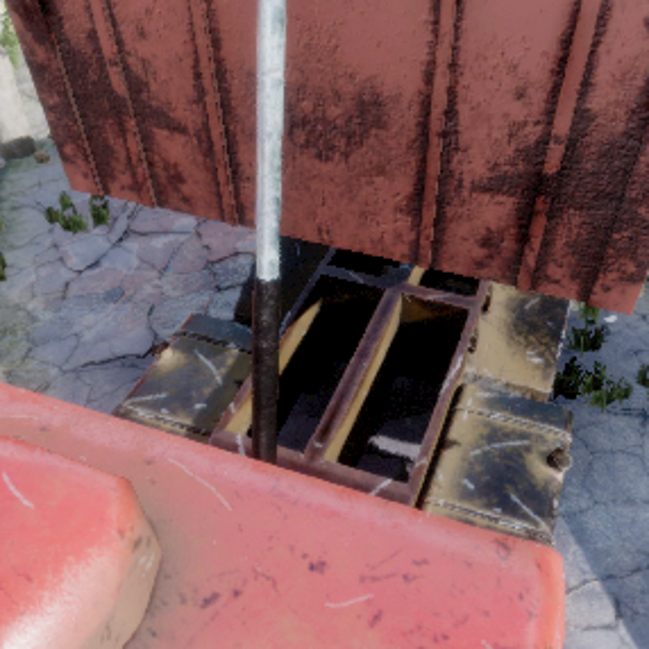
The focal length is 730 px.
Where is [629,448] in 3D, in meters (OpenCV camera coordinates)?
(2.94, 1.21, 6.86)

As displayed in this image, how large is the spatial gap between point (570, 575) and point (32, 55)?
5313 millimetres

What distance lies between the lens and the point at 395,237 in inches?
143

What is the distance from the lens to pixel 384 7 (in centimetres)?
287

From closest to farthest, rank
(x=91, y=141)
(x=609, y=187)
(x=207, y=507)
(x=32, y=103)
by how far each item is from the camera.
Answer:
(x=207, y=507) < (x=609, y=187) < (x=91, y=141) < (x=32, y=103)

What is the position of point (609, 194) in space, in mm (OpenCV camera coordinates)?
(1190, -532, 3046)

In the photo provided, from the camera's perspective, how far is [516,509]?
458 centimetres

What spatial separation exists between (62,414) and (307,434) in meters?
4.79

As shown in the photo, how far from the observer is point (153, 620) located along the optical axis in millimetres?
1690

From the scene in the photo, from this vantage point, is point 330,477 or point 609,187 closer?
point 609,187

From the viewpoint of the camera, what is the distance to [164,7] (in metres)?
3.23

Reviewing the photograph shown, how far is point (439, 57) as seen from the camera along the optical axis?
114 inches

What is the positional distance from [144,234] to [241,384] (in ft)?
15.3

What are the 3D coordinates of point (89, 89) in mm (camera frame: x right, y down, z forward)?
(-1156, -1144, 3695)

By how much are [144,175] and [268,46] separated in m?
1.52

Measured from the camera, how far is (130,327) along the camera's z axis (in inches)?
317

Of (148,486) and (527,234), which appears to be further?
(527,234)

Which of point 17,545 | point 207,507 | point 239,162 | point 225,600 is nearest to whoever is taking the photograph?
point 17,545

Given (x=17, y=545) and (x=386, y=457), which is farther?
(x=386, y=457)

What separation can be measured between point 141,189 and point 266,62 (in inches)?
61.8

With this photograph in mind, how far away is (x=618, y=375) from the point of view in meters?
7.52

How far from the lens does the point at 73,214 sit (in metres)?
9.30

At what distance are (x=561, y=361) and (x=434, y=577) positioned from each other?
251 inches
